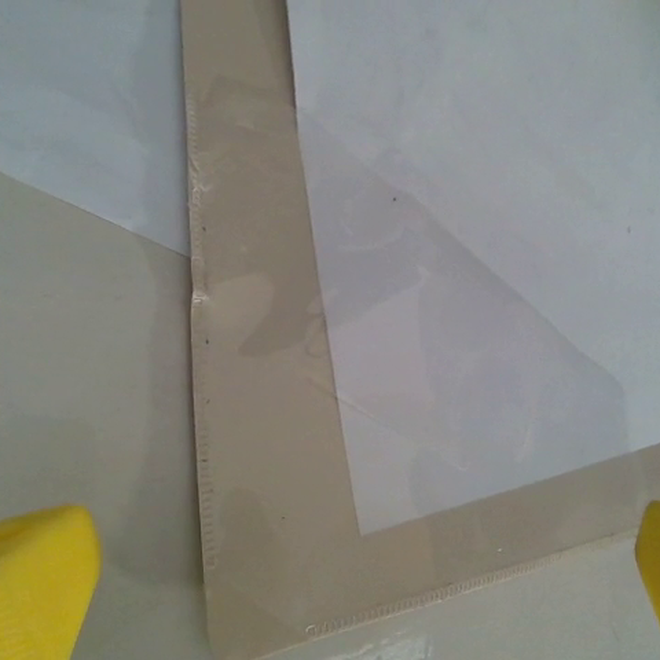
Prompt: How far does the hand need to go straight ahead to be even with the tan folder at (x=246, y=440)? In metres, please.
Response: 0.053

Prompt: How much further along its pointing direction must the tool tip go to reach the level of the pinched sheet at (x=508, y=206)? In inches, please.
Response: 6.3

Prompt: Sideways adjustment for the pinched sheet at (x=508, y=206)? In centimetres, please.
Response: right: 6.1

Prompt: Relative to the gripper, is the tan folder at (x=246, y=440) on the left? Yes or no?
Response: yes

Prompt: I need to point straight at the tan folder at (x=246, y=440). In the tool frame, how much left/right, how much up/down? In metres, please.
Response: left: 0.033 / down: 0.021

